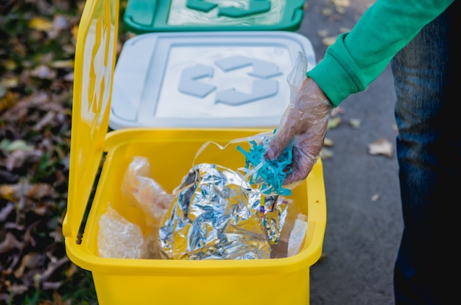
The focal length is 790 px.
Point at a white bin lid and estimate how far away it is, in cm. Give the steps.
Position in the image: (205, 78)
Edges: (113, 90), (314, 65)
Apparent size = sqrt((314 - 113)**2 + (90 - 65)**2) = 203 px
Real size ~ 41.0 cm
Depth = focal length * real size / apparent size = 790 * 41.0 / 203 = 159.6 cm
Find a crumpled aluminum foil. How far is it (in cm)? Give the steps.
Position in the image: (219, 218)
Edges: (163, 218), (286, 215)
Apparent size = sqrt((286 - 163)**2 + (218 - 215)**2) = 123 px
Real size ~ 19.4 cm
Depth = focal length * real size / apparent size = 790 * 19.4 / 123 = 124.6 cm
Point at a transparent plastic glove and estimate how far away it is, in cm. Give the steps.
Position in the image: (302, 123)
Edges: (294, 182), (303, 55)
Apparent size = sqrt((303 - 294)**2 + (182 - 55)**2) = 127 px
Real size ~ 18.4 cm
Depth = focal length * real size / apparent size = 790 * 18.4 / 127 = 114.5 cm
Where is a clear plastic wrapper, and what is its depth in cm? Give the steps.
Position in the image: (120, 237)
Edges: (99, 219), (146, 258)
Apparent size = sqrt((146 - 99)**2 + (258 - 219)**2) = 61 px
Real size ~ 9.9 cm
Depth = focal length * real size / apparent size = 790 * 9.9 / 61 = 128.2 cm
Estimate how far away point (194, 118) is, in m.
1.49
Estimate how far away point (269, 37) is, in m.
1.70
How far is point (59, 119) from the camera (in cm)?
206.3
